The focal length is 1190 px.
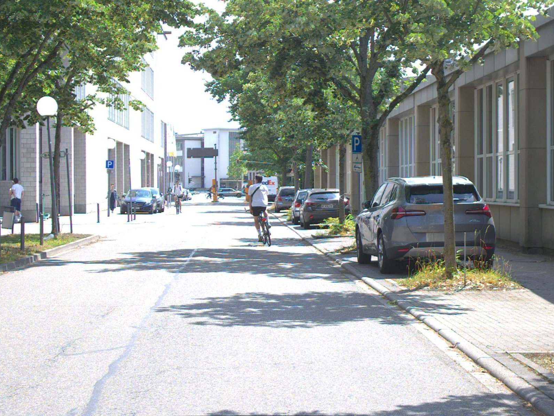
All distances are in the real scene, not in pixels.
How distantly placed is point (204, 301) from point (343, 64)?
1088 cm

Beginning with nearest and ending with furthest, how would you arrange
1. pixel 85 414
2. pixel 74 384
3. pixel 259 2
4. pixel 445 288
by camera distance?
pixel 85 414 → pixel 74 384 → pixel 445 288 → pixel 259 2

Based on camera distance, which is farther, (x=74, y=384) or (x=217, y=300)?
(x=217, y=300)

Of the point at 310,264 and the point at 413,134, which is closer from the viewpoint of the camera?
the point at 310,264

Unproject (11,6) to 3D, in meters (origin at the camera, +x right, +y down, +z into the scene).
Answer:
(-5.55, -4.19, 24.72)

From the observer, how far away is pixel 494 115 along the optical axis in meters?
31.4

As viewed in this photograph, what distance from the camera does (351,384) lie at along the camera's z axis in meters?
9.18

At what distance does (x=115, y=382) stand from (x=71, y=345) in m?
2.08

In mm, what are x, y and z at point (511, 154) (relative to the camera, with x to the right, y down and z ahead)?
(5897, -1333, 29916)

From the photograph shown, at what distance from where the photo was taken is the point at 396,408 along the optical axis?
27.0 ft

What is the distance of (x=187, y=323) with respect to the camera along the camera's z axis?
509 inches

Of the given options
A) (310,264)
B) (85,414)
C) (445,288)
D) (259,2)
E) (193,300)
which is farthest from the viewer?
(259,2)

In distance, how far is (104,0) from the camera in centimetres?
2461

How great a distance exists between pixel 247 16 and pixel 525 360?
18.7m

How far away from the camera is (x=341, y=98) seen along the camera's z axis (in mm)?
34606

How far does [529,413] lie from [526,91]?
809 inches

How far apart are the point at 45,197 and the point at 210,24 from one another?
24470mm

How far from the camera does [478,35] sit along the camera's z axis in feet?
51.8

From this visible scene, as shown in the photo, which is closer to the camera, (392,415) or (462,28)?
(392,415)

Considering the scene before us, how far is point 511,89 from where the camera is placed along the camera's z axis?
32.8 metres

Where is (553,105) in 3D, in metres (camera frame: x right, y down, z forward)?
(5.80, -2.14, 24.94)

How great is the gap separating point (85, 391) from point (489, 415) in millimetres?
2963

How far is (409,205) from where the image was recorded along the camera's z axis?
64.7 ft
